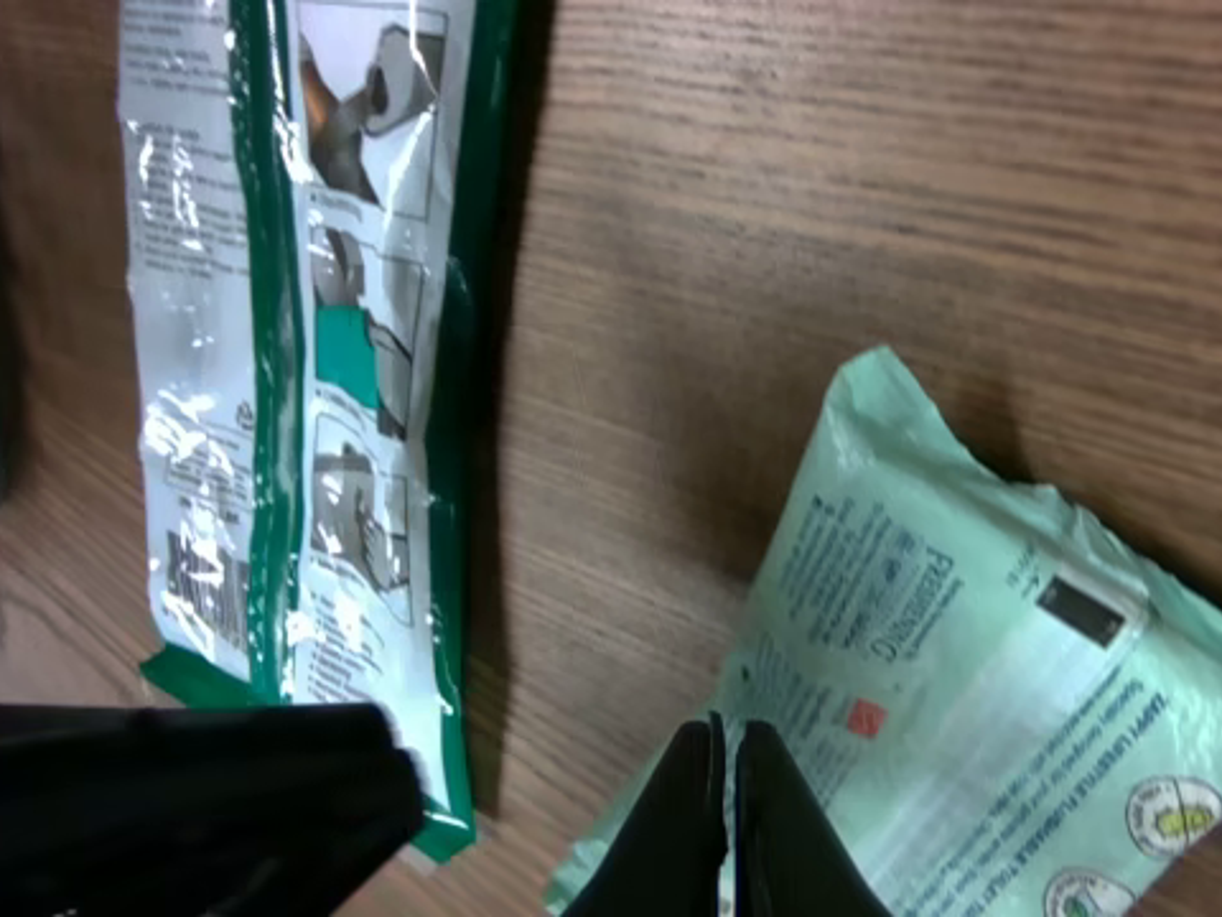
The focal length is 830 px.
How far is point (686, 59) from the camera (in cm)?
14.7
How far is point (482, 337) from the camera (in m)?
0.183
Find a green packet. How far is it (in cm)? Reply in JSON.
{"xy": [1032, 714], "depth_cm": 11.7}
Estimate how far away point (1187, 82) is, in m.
0.110
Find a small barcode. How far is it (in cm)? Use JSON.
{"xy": [207, 582], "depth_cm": 24.6}
